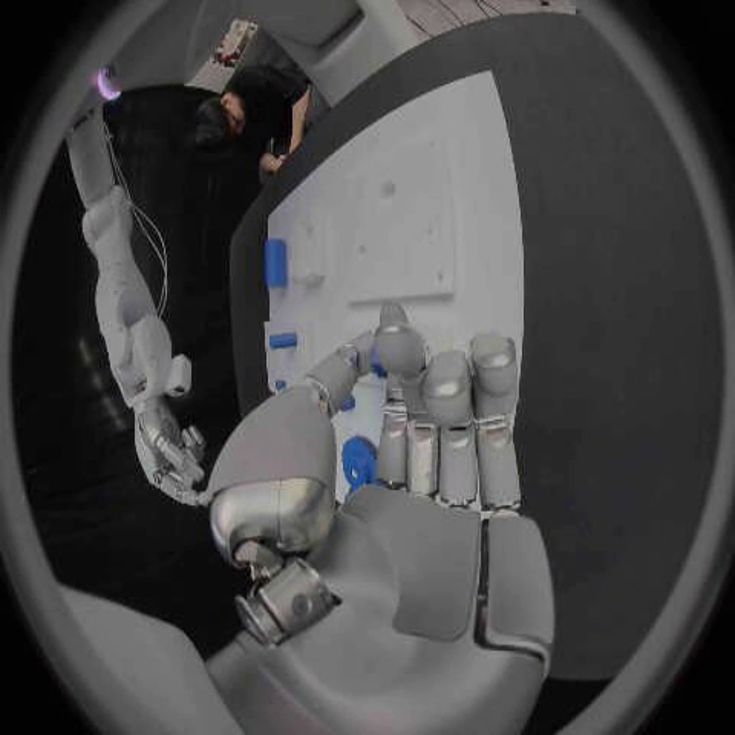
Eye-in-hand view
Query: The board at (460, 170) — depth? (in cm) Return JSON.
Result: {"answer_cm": 12.4}
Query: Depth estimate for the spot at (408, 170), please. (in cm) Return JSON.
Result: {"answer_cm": 14.3}
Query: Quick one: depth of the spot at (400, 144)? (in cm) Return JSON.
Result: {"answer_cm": 14.4}
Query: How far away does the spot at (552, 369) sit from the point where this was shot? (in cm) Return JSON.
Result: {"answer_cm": 10.8}
